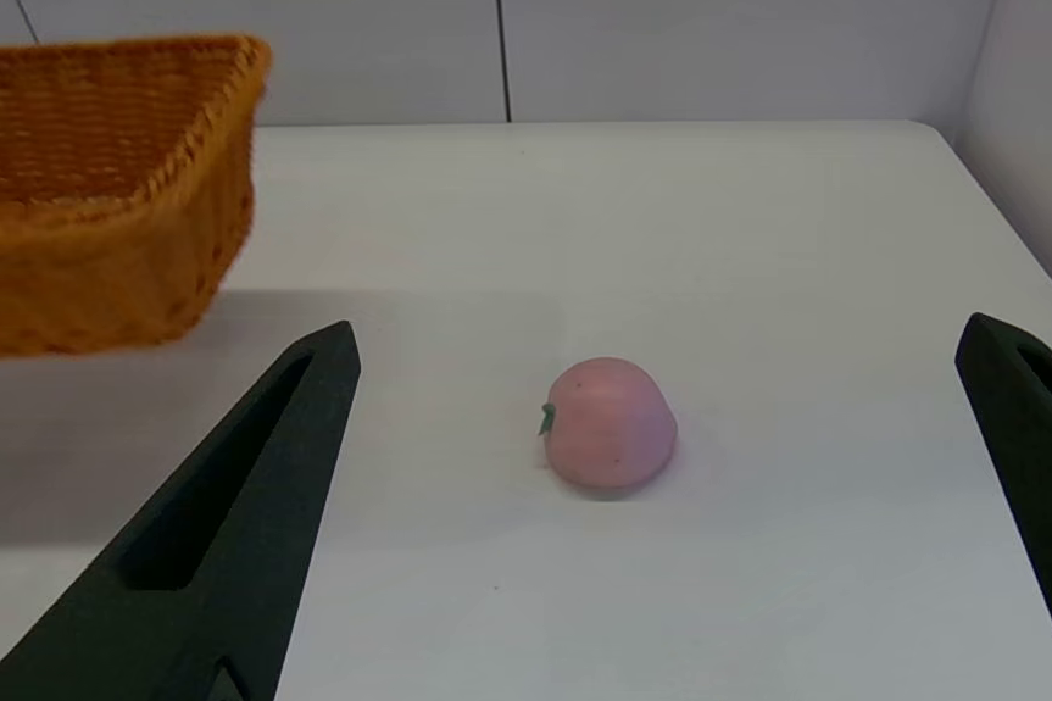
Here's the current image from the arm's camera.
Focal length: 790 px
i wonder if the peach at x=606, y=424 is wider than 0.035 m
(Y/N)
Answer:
Y
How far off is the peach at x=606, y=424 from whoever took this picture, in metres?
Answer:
Close to 0.339 m.
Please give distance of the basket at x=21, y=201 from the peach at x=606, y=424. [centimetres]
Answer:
Approximately 37.3 cm.
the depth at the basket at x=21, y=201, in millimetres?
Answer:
It's 451 mm away.
